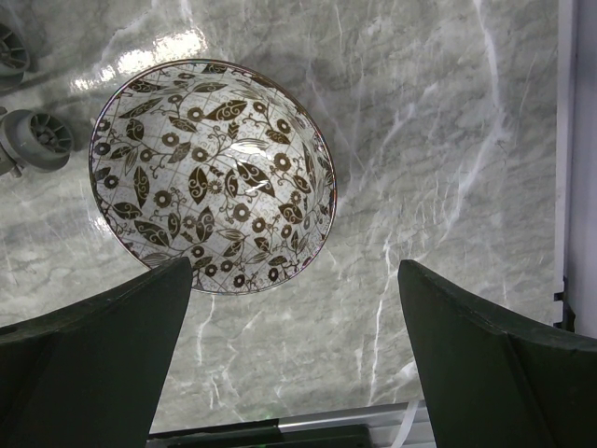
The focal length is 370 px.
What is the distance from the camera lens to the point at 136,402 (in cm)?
10.4

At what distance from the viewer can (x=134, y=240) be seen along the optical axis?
7.55 inches

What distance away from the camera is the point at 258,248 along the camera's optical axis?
0.214 meters

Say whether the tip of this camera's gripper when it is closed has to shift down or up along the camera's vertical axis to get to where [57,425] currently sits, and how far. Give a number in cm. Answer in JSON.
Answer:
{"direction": "down", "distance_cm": 2.3}

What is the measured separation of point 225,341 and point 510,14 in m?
0.282

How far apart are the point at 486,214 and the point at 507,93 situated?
2.86 inches

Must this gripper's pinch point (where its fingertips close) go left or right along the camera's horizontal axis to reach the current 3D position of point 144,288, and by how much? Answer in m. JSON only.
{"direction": "left", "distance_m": 0.043}

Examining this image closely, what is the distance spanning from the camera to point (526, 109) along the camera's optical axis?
0.201 m

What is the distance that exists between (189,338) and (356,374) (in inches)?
5.47

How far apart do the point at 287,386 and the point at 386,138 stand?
0.728ft

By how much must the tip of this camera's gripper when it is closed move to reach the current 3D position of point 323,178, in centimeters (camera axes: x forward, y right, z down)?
(2.6, 1.4, -3.9)

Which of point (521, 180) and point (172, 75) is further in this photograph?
point (521, 180)

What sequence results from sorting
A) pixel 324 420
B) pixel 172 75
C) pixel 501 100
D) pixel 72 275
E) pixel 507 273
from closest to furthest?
pixel 172 75 < pixel 501 100 < pixel 507 273 < pixel 72 275 < pixel 324 420

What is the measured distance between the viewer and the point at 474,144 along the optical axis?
8.33 inches

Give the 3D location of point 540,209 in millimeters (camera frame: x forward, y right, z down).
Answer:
(227, 147, -8)

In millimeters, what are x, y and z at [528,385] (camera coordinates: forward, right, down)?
(61, 38, 28)

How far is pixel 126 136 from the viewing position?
17.8 centimetres

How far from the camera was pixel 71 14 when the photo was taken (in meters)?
0.194

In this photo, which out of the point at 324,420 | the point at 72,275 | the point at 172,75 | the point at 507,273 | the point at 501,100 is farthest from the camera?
the point at 324,420

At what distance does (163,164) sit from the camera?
0.207 metres

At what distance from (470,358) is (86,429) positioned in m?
0.089

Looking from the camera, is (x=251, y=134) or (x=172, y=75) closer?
(x=172, y=75)

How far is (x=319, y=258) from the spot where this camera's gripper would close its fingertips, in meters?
0.104

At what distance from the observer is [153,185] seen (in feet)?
0.676

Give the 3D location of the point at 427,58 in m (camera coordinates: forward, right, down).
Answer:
(0.193, 0.065, -0.087)

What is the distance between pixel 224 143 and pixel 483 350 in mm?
174

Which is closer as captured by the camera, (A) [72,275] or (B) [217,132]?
(B) [217,132]
